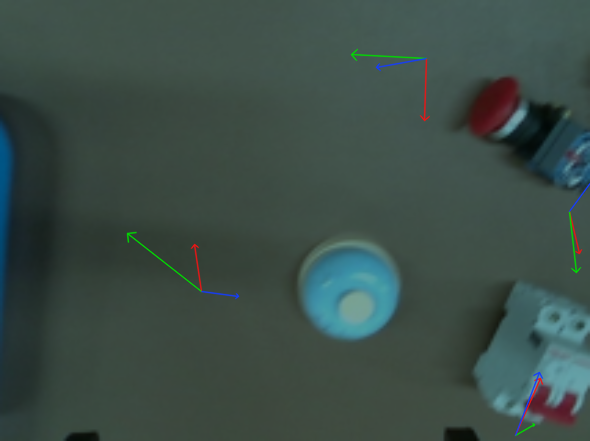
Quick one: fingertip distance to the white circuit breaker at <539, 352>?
22.5 cm
